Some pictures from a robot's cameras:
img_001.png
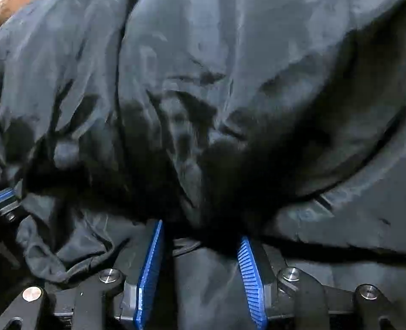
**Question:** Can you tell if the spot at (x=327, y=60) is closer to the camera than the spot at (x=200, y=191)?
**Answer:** yes

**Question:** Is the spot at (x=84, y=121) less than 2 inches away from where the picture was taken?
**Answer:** no

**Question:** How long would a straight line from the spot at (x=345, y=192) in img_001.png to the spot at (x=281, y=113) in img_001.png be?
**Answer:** 1.6 inches

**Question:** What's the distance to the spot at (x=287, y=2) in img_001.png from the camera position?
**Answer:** 2.9 inches

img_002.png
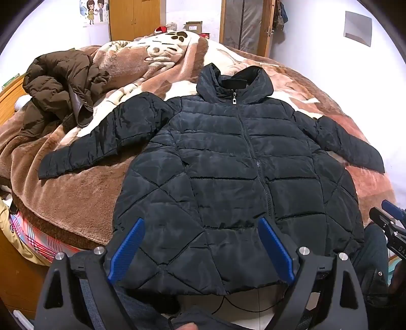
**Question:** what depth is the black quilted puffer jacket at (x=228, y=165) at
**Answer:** 11.0 inches

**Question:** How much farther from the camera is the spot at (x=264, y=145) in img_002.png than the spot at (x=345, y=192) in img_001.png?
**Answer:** 9.7 inches

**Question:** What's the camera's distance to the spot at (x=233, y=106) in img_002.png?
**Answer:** 17.2 inches

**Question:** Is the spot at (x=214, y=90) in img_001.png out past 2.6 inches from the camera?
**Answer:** yes

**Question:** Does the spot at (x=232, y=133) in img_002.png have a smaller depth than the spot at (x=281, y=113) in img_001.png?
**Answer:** no

